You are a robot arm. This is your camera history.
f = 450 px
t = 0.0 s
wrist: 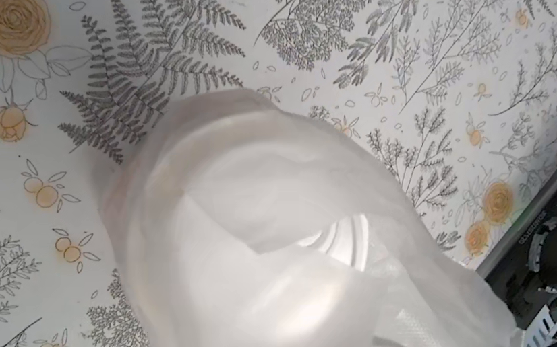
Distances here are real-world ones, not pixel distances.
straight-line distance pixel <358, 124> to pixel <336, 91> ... 3.1 cm
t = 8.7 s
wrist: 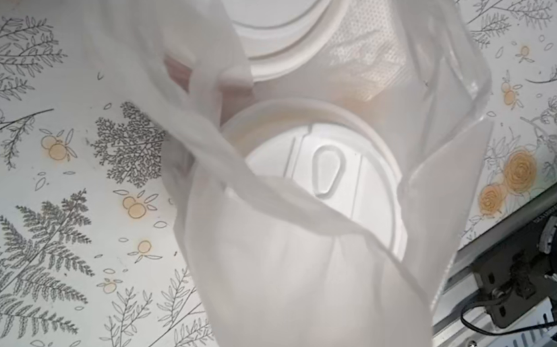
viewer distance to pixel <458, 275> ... 40.2 cm
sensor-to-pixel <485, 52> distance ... 39.3 cm
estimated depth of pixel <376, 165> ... 16.4 cm
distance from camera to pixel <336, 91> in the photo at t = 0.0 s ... 35.5 cm
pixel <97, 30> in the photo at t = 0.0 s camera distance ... 29.2 cm
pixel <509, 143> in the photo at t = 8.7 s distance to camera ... 40.8 cm
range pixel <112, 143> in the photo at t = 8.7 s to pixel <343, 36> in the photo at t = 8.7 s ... 19.5 cm
